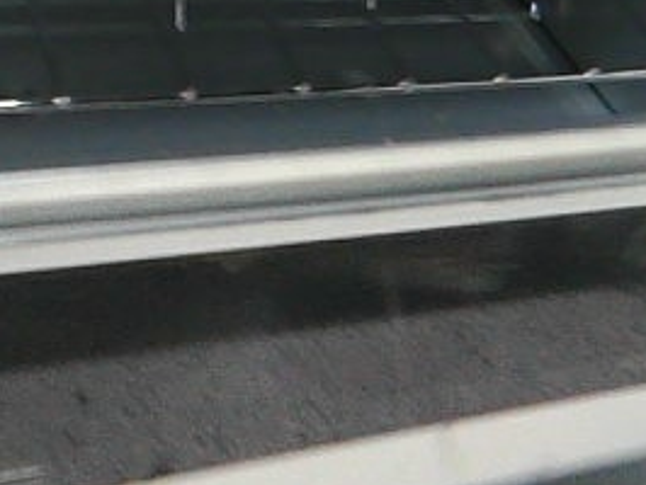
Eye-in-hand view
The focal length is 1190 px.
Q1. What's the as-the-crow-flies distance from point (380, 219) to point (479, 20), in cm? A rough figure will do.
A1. About 15cm.

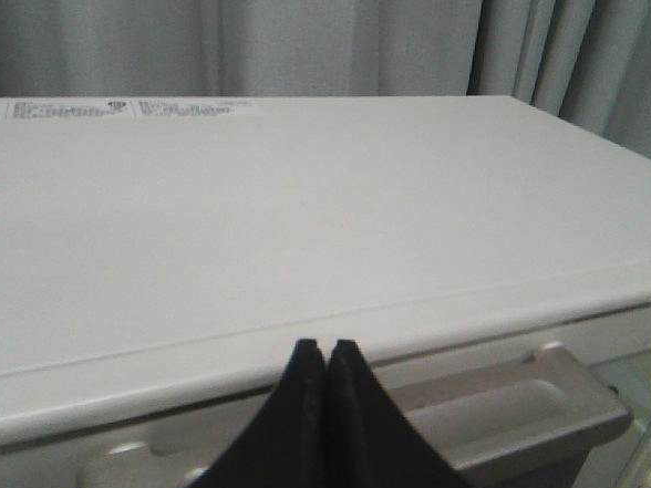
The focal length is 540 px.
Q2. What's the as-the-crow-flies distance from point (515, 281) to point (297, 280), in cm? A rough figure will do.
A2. About 7cm.

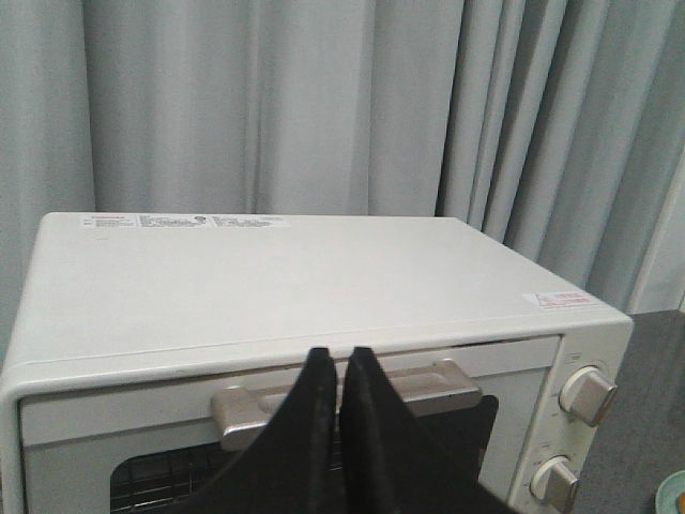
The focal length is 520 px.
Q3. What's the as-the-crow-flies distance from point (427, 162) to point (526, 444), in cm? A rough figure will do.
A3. About 35cm.

